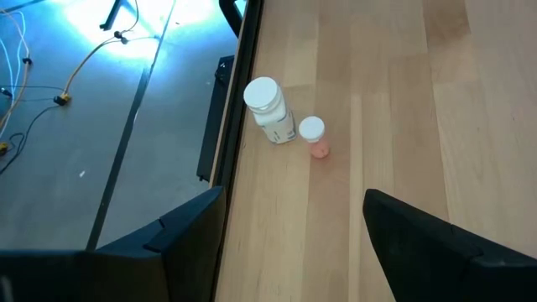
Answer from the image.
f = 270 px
[request] Quick check: width of the white bottle at 263,96?
[reply] 3.6cm
[request] what depth is the small pink bottle at 312,125 at
[reply] 28.2cm
